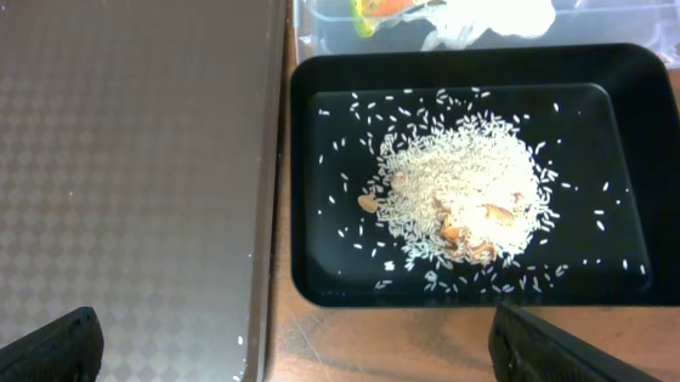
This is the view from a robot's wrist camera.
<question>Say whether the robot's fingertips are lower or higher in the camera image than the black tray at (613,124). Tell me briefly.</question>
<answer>The robot's fingertips are lower in the camera image.</answer>
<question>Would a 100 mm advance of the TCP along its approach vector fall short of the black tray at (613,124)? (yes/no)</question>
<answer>Yes</answer>
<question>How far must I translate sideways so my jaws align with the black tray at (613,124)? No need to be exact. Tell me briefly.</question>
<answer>260 mm right.</answer>
